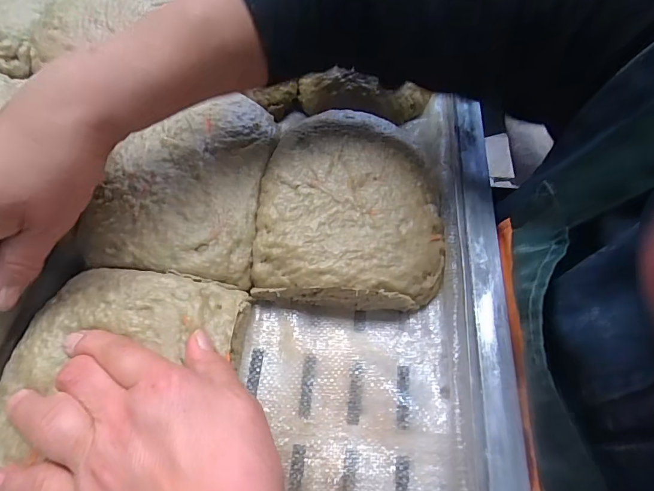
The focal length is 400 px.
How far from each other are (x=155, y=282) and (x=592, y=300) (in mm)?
242

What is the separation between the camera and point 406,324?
0.955 ft

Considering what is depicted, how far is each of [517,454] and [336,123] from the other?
25.9 centimetres

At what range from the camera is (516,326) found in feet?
0.800

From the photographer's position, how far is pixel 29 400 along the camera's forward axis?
0.668 feet

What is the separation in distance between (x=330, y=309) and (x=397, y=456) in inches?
4.07

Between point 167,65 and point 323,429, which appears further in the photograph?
point 323,429

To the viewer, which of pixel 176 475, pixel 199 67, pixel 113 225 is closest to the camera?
pixel 176 475

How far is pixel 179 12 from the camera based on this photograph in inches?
9.24

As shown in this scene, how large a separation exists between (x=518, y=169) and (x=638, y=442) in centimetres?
24.3

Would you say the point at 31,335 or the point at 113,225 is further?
the point at 113,225

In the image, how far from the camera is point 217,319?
10.10 inches

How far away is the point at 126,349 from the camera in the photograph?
0.700 feet

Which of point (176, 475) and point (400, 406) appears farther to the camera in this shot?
point (400, 406)

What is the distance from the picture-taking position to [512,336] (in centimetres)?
24.2

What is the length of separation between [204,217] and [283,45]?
12.6cm

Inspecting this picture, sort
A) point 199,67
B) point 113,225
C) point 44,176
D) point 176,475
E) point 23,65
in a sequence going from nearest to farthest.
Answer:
point 176,475, point 44,176, point 199,67, point 113,225, point 23,65

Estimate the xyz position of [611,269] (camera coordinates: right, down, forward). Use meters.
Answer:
(0.127, 0.011, 0.181)

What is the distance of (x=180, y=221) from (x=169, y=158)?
0.058 meters

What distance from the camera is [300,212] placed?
0.283m

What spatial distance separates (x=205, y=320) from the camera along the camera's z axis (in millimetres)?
252

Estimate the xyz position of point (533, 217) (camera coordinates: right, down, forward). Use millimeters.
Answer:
(123, -17, 239)

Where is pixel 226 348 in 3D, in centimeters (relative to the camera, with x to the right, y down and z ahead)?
(-6.2, 6.3, 24.6)
